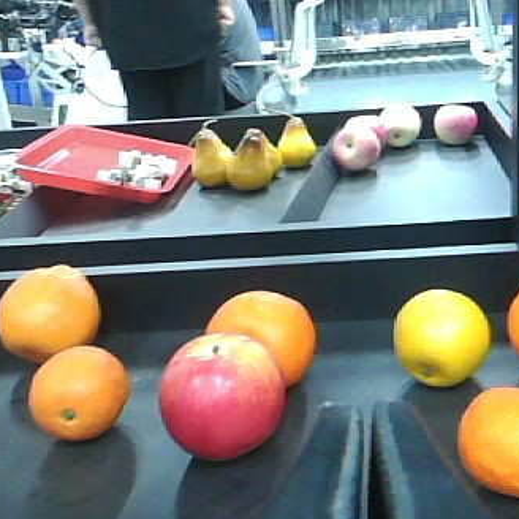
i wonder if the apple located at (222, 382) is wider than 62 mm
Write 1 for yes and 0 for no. 1
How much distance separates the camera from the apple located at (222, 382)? 57 cm from the camera.
